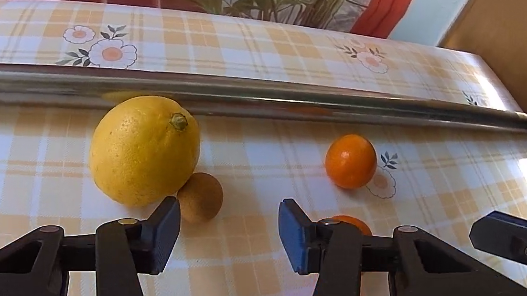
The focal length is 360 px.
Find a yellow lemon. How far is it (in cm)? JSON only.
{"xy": [145, 150], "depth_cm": 15.6}
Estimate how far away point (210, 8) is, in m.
0.668
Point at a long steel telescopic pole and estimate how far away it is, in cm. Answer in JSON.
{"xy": [187, 89], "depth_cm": 23.1}
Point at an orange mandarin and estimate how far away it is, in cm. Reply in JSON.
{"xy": [350, 161], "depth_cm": 22.2}
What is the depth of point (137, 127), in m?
0.157
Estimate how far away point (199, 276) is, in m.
0.176
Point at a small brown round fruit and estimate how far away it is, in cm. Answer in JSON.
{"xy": [199, 197], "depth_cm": 18.4}
